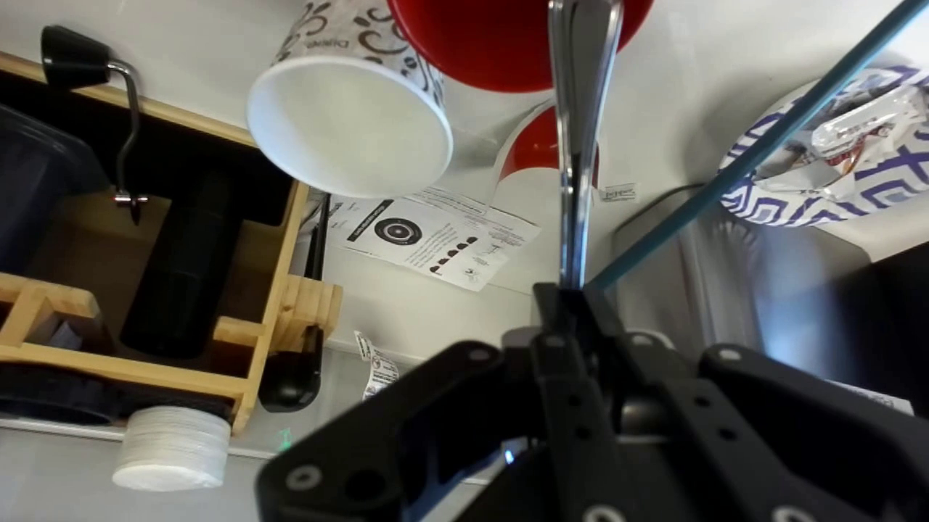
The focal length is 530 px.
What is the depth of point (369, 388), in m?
0.424
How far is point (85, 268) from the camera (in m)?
0.405
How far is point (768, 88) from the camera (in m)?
0.336
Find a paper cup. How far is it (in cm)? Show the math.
Location: (350, 129)
Edges: (248, 98), (443, 98)
Apparent size = 443 - 248 = 195 px
Real size ~ 7.9 cm
Depth = focal length * real size / apparent size = 530 * 7.9 / 195 = 21.5 cm
